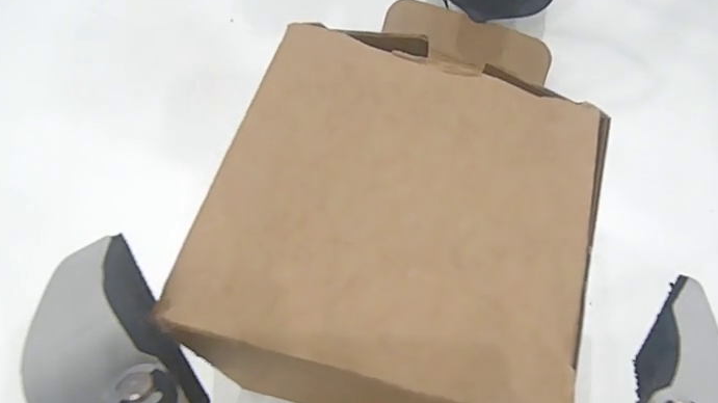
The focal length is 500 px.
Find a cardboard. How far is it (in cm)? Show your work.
Pixel: (383, 256)
Edge pixels: (223, 164), (587, 269)
Size in pixels = sqrt((587 - 223)^2 + (269 - 164)^2) = 379 px
True size: about 8.0 cm
Distance from the camera = focal length * true size / size in pixels = 500 * 8.0 / 379 = 10.6 cm
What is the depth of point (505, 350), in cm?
9.2
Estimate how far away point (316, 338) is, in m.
0.090
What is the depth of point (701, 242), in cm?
20.8
